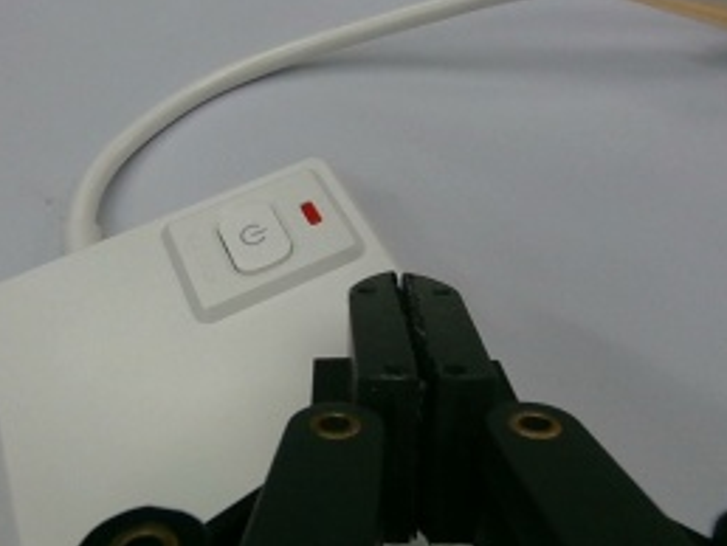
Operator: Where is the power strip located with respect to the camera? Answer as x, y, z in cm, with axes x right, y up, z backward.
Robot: (-3.7, -1.0, -12.3)
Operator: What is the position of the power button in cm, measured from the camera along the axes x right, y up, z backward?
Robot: (-1.9, 1.0, -13.2)
